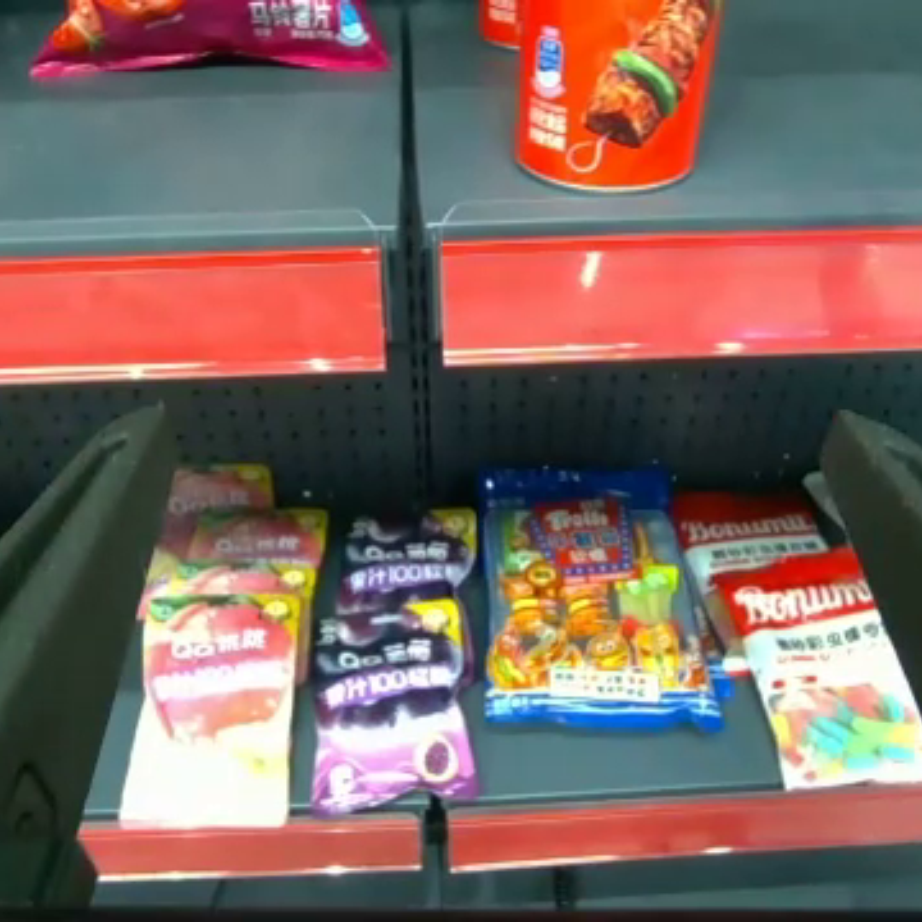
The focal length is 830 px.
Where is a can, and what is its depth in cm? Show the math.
Location: (615, 52)
Endpoints: (521, 96), (705, 96)
Span in the image = 705 - 521 = 184 px
Physical span ≈ 6.2 cm
Distance from the camera = focal length × physical span / span in the image = 830 × 6.2 / 184 = 28.0 cm
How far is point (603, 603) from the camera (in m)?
0.636
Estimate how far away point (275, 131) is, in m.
0.346
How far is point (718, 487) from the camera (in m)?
0.780
